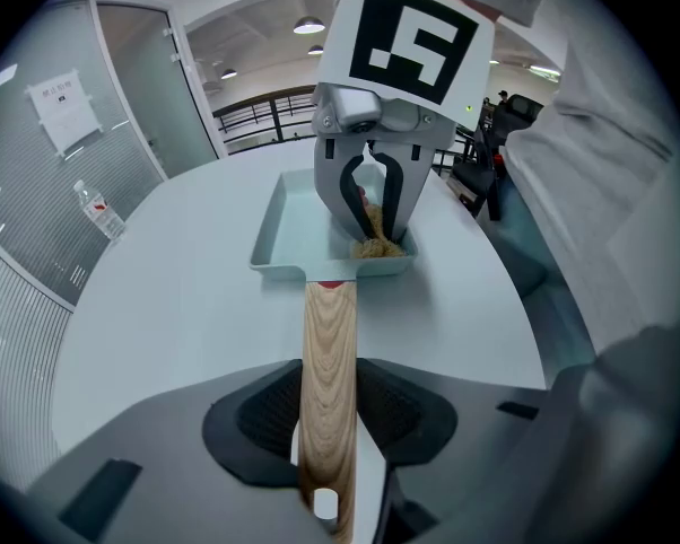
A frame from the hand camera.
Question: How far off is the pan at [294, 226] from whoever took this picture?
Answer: Roughly 23.1 centimetres.

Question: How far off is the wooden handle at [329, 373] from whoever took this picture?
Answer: Roughly 9.3 centimetres.

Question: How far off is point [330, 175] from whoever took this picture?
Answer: Roughly 12.7 centimetres.

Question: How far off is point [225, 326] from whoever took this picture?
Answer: Roughly 15.4 centimetres.

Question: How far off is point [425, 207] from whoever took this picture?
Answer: Roughly 25.3 centimetres.

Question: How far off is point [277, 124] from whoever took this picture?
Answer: Roughly 142.9 centimetres.

